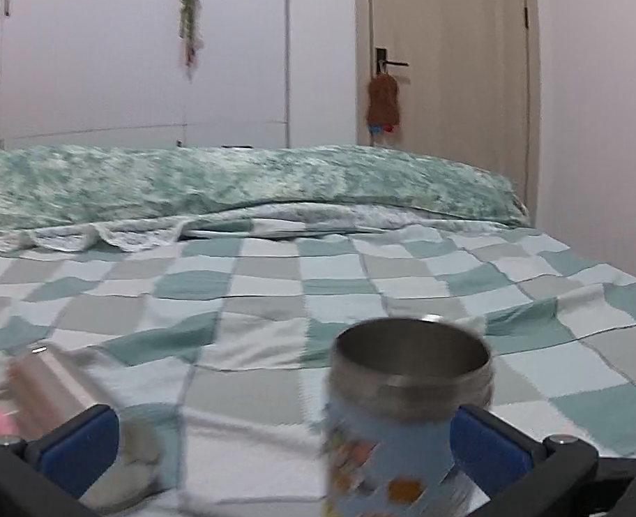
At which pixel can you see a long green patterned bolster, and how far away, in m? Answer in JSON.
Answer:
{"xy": [183, 191], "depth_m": 1.010}

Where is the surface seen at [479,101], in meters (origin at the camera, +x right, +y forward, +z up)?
(0.738, 2.222, 0.714)

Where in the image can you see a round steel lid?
[127,470]

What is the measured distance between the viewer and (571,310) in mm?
561

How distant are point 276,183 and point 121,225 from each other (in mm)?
315

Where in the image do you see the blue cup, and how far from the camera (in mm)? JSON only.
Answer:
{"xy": [392, 435], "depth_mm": 204}

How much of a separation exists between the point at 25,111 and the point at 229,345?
1992 mm

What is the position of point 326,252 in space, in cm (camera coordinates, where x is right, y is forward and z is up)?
(1.5, 86.9, 1.1)

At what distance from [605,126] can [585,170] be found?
0.23m

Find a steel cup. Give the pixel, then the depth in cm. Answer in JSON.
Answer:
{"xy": [58, 386], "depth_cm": 29.8}

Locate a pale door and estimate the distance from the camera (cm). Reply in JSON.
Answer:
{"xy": [448, 24], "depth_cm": 211.7}

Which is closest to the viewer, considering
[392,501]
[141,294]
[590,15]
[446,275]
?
[392,501]

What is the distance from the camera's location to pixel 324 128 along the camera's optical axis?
2151 mm

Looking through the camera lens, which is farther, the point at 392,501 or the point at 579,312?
the point at 579,312

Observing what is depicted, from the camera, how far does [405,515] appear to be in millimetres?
211

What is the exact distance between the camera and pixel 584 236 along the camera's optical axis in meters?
2.05

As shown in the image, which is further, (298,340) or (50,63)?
(50,63)

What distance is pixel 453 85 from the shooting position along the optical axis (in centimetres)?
218.7

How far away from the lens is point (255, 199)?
100.4 cm

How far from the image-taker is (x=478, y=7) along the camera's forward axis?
6.939ft

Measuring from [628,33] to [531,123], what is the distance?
729mm

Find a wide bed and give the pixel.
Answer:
(532, 296)

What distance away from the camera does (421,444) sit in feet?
0.67
